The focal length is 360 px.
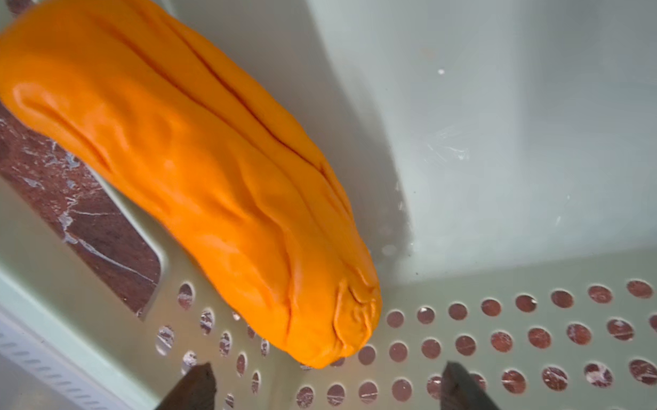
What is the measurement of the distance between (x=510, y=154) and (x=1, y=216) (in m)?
0.16

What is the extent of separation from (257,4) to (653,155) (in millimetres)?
155

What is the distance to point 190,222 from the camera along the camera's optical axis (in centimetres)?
9.9

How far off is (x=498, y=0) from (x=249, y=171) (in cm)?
9.0

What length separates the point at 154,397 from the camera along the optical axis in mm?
112

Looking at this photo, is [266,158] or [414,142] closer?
[266,158]

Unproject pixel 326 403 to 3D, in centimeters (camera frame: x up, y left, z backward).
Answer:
(-8.1, 0.1, -16.4)

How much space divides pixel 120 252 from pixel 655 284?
25.5cm

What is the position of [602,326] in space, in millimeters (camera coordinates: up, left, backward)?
(-45, -109, -149)

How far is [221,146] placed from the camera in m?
0.09

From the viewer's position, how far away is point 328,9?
112 millimetres

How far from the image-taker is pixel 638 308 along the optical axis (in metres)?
0.15

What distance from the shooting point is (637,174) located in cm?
14.3

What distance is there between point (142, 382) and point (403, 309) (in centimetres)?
11.6

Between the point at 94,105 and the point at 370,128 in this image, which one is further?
the point at 370,128

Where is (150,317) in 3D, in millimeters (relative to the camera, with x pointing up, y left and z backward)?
(-32, 56, -114)

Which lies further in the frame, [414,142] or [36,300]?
[414,142]

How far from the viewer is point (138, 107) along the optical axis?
0.08m

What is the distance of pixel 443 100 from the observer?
129 millimetres

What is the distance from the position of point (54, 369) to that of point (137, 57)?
0.31 m

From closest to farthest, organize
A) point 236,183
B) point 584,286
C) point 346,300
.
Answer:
point 236,183 → point 346,300 → point 584,286

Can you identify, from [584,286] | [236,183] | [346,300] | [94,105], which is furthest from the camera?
[584,286]

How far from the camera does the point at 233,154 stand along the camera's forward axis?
0.10m
